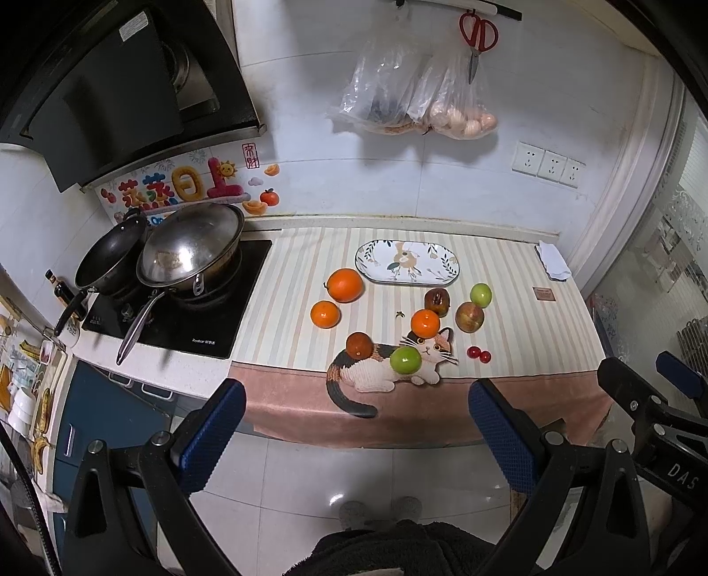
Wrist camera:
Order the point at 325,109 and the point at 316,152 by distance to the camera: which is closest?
point at 325,109
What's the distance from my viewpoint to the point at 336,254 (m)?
0.752
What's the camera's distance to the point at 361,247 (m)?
0.734
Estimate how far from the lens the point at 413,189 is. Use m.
0.716
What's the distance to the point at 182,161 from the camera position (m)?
0.630
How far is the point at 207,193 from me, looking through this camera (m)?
0.735
